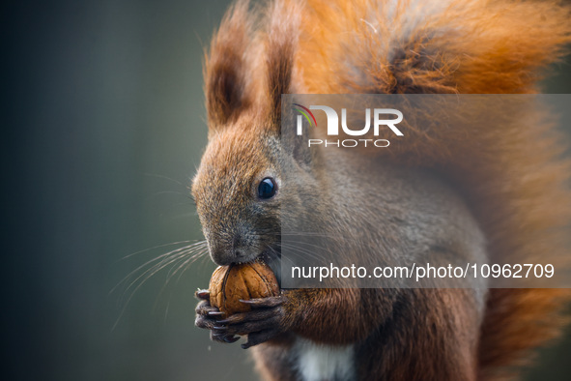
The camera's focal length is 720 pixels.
**Question:** Where along the depth axis is the walnut, counting from the camera?
A. 13.3 inches B. 30.7 inches C. 20.2 inches
**Answer:** A. 13.3 inches

